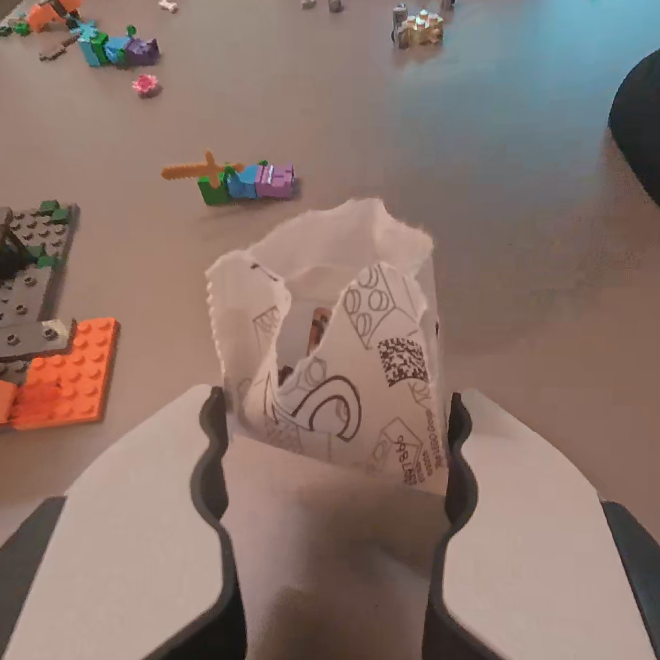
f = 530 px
The grey table at (601,413) has a depth from the camera of 171 mm.
Point (316,36) has a depth from the camera of 359 mm.
Point (165,195) has a depth from the camera of 282 mm.
The torn white paper bag at (384,317) has a depth from the camera of 104 mm.
The sword at (209,171) has a depth from the camera of 253 mm.
Point (281,494) has a depth from the camera of 169 mm.
